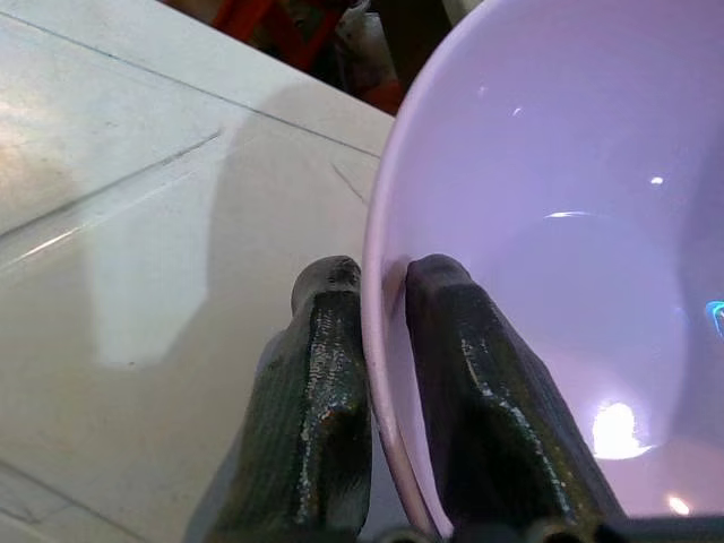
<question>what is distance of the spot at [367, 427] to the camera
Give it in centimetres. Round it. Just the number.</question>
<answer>7</answer>
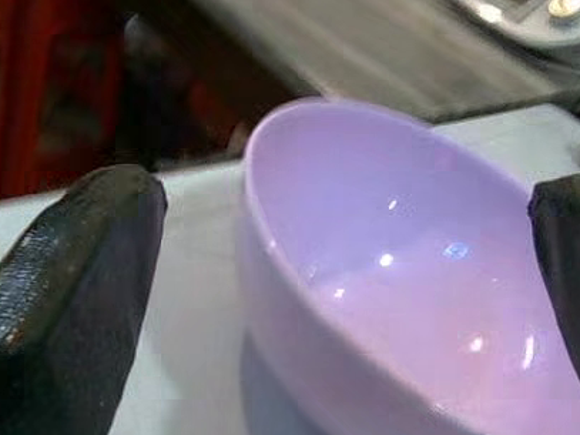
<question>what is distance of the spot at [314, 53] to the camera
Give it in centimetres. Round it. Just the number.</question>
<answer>43</answer>
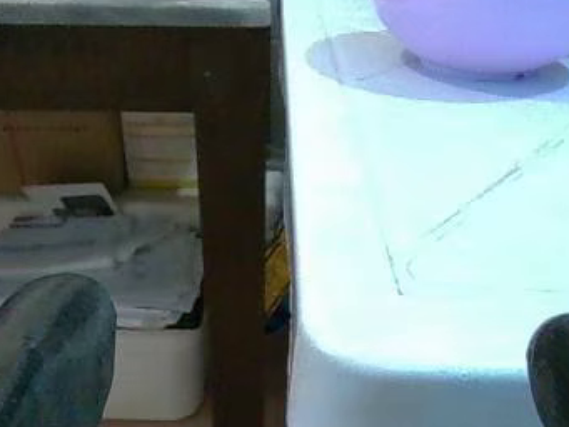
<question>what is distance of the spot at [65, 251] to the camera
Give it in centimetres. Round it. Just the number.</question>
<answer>102</answer>
